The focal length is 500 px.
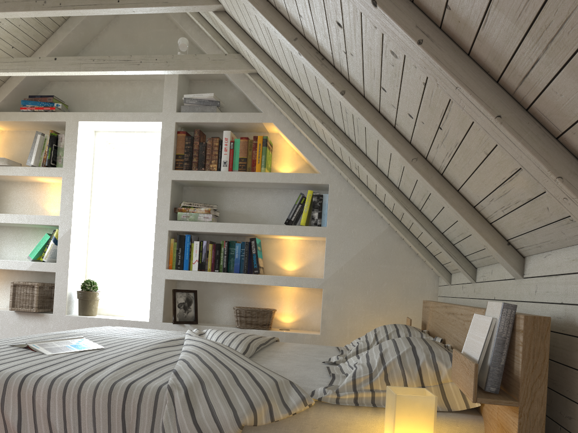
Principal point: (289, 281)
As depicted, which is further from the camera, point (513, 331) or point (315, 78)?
point (315, 78)

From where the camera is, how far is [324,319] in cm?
307

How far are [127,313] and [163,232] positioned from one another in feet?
2.22

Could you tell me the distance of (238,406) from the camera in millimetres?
1192

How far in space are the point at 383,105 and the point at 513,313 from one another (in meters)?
0.64

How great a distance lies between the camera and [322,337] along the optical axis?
3073 mm

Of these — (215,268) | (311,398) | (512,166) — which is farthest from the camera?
(215,268)

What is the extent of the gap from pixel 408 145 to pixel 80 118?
2765 mm

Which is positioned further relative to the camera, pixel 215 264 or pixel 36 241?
pixel 36 241

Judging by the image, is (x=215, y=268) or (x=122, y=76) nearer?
(x=215, y=268)

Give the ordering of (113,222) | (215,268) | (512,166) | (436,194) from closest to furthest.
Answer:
(512,166), (436,194), (215,268), (113,222)

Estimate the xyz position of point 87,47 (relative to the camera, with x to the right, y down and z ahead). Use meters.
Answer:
(-1.46, -1.70, 3.60)

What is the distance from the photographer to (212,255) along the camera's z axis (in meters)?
3.24

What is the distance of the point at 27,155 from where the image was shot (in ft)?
12.0

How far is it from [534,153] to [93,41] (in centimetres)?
371

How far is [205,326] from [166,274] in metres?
0.43

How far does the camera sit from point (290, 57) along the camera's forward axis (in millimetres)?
1746

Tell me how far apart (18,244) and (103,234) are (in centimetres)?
63

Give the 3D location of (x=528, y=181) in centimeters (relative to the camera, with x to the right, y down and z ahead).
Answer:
(45, -19, 93)

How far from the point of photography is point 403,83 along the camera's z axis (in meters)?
1.07

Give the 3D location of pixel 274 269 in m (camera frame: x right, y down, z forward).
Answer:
(-0.10, -0.08, 3.34)

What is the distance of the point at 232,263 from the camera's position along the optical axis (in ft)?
10.6

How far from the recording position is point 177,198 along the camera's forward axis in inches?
133
